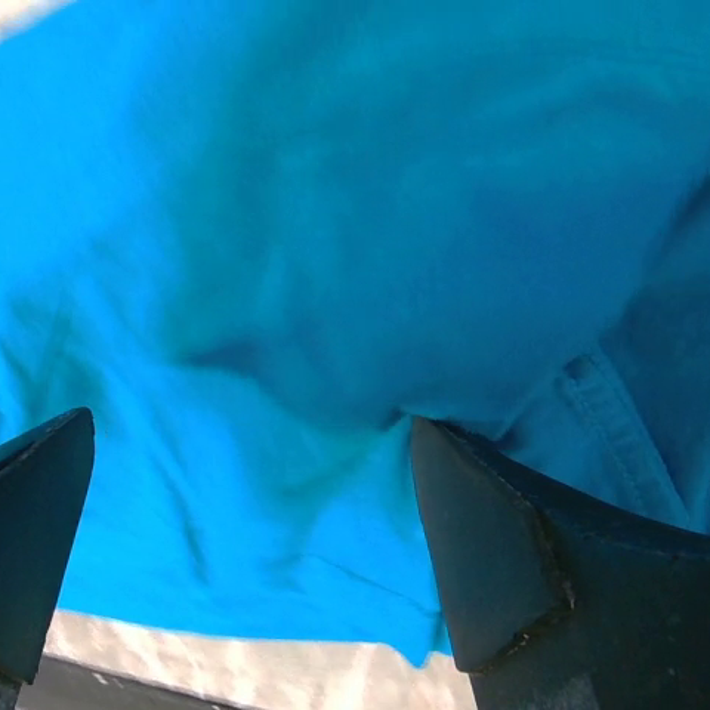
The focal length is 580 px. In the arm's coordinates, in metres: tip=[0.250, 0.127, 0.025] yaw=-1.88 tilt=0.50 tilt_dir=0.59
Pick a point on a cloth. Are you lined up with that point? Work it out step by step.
Cloth: at (269, 230)
Spot straight below the gripper: (271, 394)
Offset right in the picture ≈ 0.000 m
Offset up in the picture ≈ 0.046 m
Picture right, in the arm's axes = (cos(yaw), sin(yaw)) = (cos(-1.88), sin(-1.88)) = (-0.304, -0.953)
Picture up, in the arm's axes = (-sin(yaw), cos(yaw)) = (0.953, -0.304)
Move = offset right × picture right + offset up × picture up = 0.000 × (-0.304, -0.953) + 0.046 × (0.953, -0.304) = (0.044, -0.014) m
Goal = tip + move = (0.250, 0.127) + (0.044, -0.014) = (0.294, 0.113) m
Length of the move = √(0.044² + (-0.014)²) = 0.046 m
Lined up (within 0.02 m)? 0.046 ≥ 0.02, so no
